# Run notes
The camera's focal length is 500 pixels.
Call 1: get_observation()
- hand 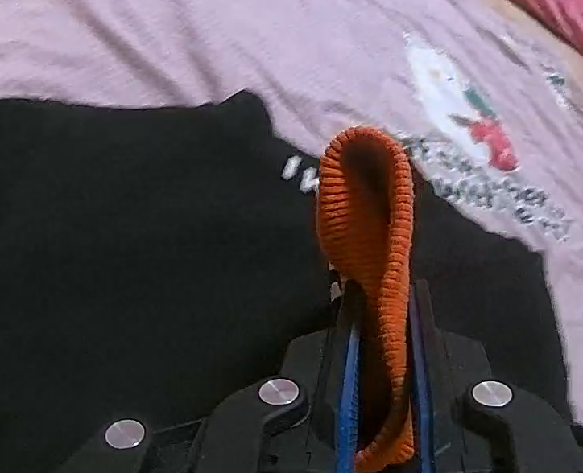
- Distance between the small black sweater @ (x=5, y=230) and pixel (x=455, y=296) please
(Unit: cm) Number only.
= 26.9
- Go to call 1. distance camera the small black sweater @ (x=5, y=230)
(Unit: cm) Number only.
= 18.7
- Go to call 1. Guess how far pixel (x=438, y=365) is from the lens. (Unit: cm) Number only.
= 8.6
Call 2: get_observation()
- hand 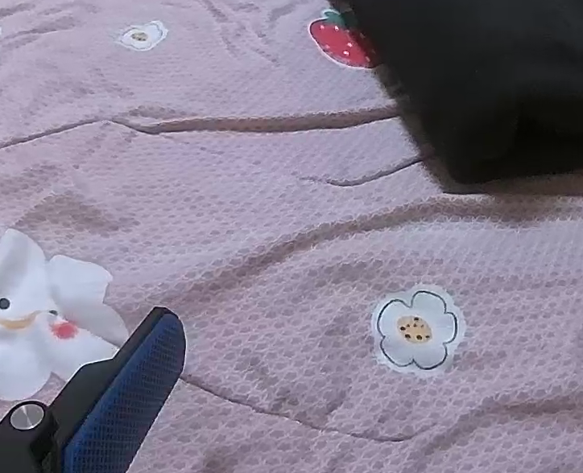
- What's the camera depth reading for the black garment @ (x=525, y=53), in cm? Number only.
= 18.8
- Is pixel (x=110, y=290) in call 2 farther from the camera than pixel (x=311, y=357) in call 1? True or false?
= True.
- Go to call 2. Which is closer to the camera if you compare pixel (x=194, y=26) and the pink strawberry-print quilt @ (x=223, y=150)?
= pink strawberry-print quilt @ (x=223, y=150)
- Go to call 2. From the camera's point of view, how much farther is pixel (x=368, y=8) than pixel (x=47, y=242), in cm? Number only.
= 8.7
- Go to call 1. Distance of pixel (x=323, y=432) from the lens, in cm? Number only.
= 7.7
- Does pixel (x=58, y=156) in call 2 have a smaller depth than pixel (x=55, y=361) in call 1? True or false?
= False.
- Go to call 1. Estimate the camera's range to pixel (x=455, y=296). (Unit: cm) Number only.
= 31.7
